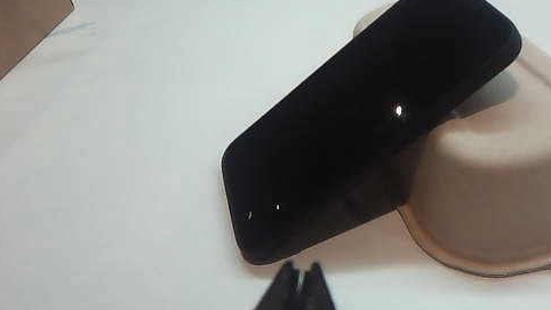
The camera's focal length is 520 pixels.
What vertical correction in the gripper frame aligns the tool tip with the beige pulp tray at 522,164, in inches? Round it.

2 down

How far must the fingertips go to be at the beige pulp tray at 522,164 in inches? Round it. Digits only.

6

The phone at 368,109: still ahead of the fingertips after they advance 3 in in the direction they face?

yes

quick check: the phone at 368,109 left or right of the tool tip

right

